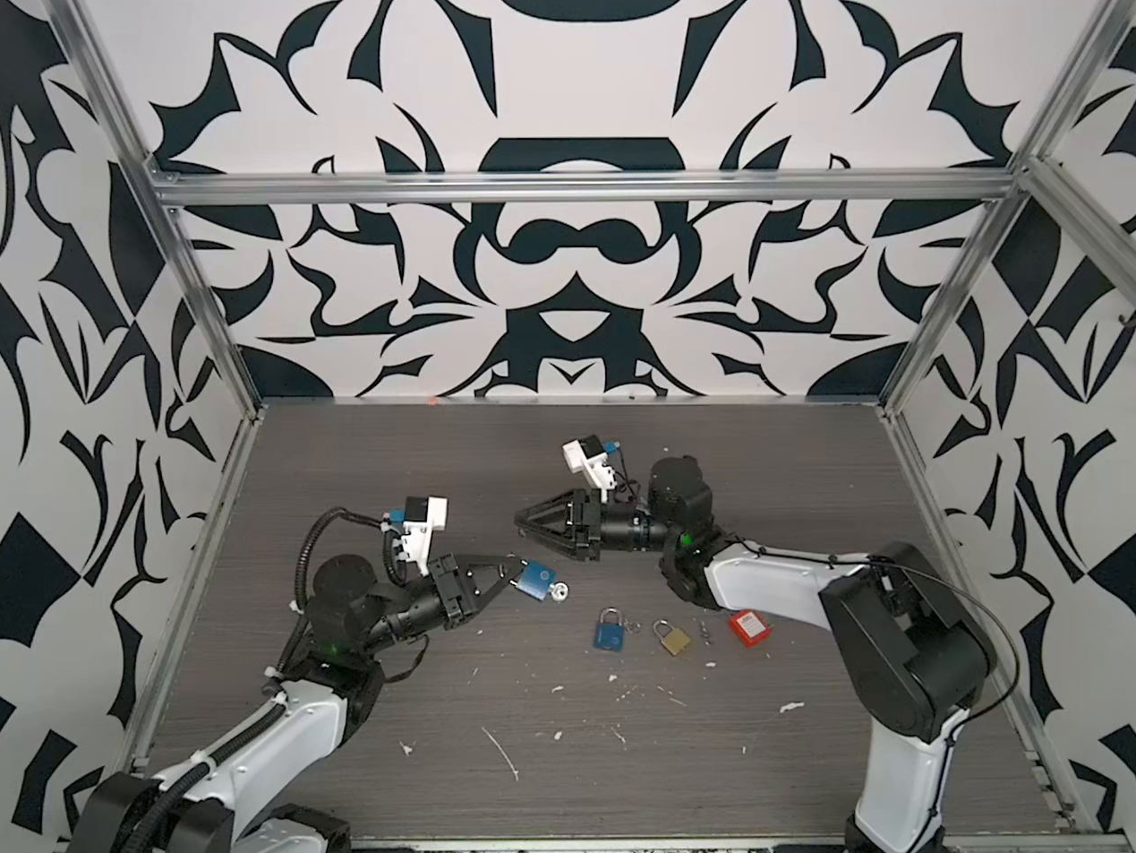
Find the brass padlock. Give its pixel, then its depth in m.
(676, 640), 0.947 m
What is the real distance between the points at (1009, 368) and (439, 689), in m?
0.930
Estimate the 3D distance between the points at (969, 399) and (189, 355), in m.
1.240
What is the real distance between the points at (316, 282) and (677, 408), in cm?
66.3
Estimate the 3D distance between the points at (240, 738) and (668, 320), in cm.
91.1
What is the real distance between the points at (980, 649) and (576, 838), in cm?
49.4
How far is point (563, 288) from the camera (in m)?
1.114
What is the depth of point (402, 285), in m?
1.094
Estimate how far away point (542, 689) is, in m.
0.907
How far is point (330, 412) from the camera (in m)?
1.269
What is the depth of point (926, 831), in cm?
63.5
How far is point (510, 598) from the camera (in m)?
0.753
